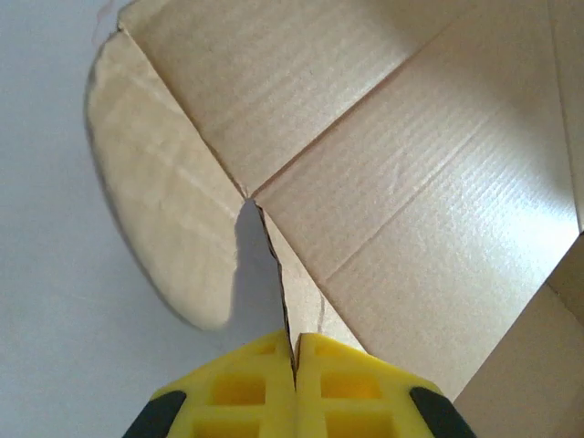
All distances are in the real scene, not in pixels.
The direct distance between the point at 545,396 and the point at 28,311 works out to 12.9 in.
The direct distance between the point at 48,409 and the point at 90,87 works out to 6.0 in.
The direct distance between the point at 271,314 and the point at 380,394 works out to 5.4 in.
From the look of it, the point at 90,87 is 6.8 in from the camera.
Weighing the point at 545,396 against the point at 151,338 for camera distance, the nearer is the point at 151,338.
